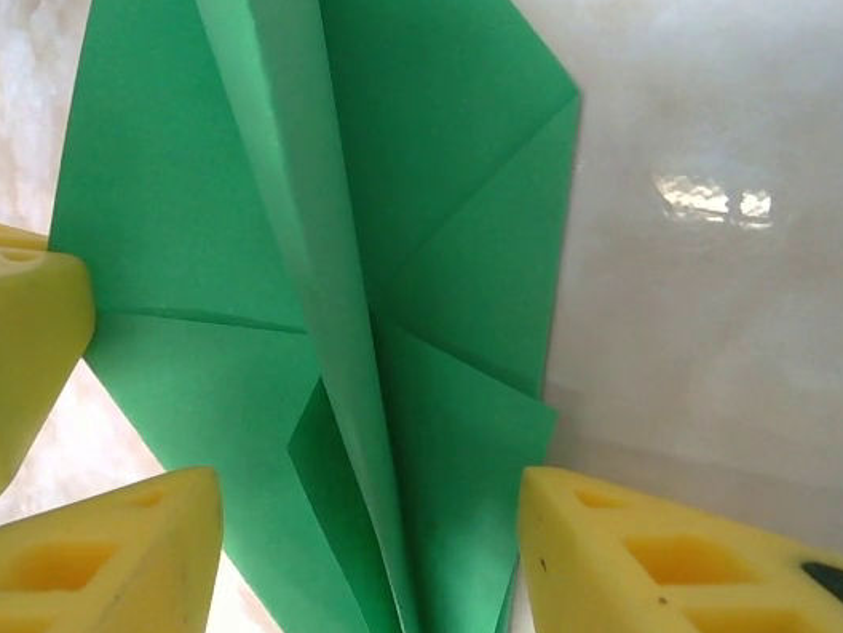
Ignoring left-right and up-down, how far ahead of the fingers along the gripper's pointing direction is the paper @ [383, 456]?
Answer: Roughly 0.014 meters.
